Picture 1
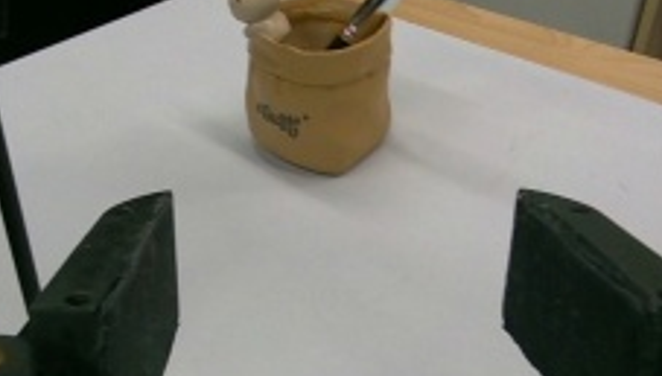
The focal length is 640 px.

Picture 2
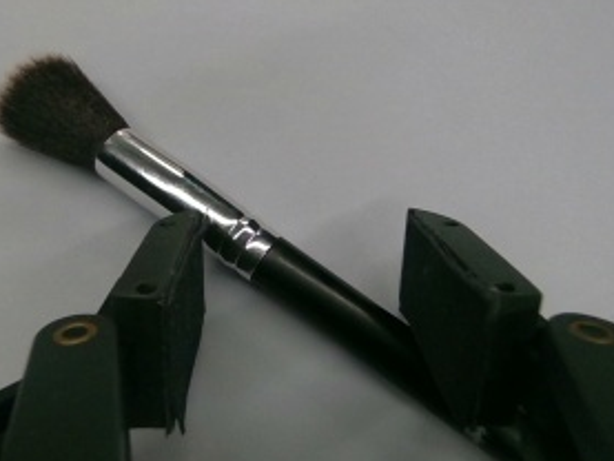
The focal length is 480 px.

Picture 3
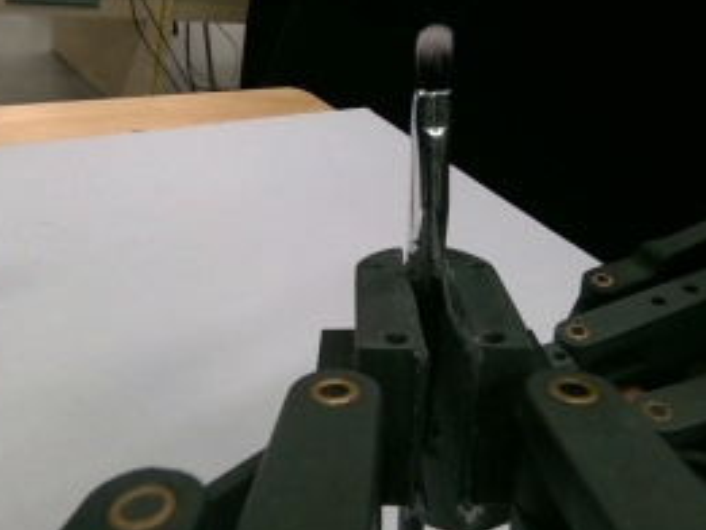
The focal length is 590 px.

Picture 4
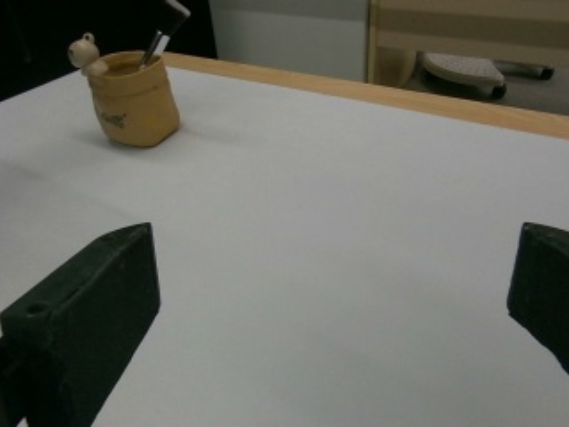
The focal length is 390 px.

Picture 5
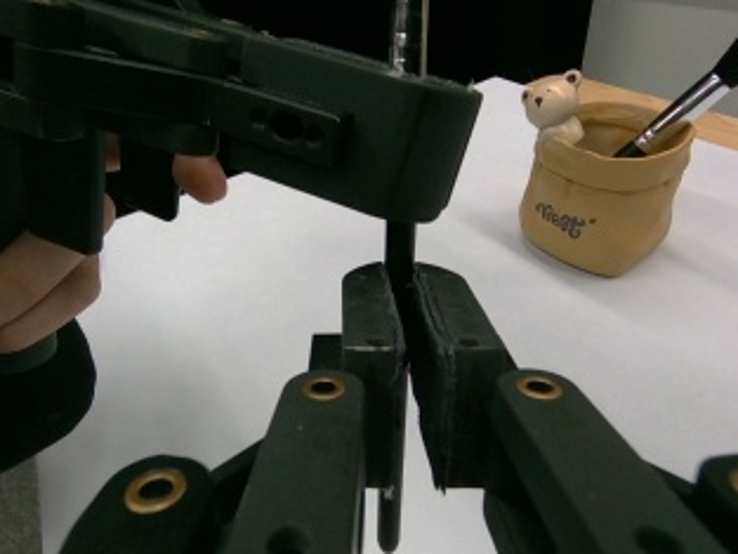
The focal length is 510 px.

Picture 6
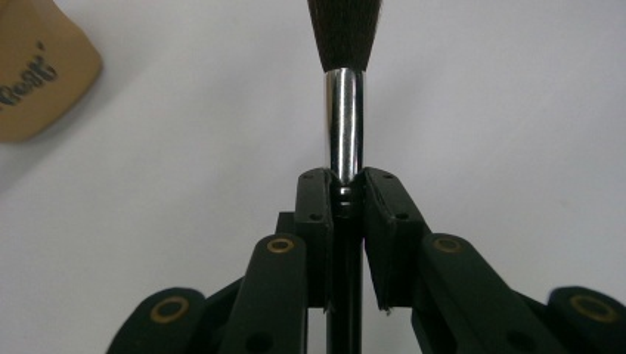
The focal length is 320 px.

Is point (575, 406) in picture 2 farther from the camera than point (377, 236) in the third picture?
Nope.
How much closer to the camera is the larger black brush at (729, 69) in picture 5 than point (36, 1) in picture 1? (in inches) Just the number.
32.3
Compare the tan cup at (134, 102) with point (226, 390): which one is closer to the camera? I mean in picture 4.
point (226, 390)
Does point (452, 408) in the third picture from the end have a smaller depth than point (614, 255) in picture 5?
Yep.
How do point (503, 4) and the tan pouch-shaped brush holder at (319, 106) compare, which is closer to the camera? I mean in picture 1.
tan pouch-shaped brush holder at (319, 106)
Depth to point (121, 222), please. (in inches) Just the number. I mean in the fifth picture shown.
17.0
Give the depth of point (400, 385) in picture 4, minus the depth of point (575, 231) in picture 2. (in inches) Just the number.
2.7
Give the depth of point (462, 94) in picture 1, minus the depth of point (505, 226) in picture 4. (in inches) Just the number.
5.8
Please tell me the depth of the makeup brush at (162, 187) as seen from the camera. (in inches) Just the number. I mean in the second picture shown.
3.7
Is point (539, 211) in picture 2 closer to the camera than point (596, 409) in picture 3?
Nope.
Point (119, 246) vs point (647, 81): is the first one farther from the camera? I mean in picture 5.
Nope.
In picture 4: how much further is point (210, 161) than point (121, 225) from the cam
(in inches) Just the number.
2.4
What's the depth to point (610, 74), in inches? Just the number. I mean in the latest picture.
7.2
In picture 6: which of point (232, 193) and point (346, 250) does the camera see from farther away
point (232, 193)
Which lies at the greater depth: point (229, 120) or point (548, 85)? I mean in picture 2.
point (548, 85)
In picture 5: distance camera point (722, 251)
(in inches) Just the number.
12.1
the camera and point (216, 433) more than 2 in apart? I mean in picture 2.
Yep.
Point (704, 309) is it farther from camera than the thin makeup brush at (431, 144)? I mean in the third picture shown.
Yep.
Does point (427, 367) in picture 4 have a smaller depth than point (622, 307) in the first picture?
Nope.
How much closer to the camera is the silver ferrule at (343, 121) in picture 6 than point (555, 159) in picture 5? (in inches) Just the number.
7.7
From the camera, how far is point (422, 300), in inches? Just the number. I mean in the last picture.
2.8
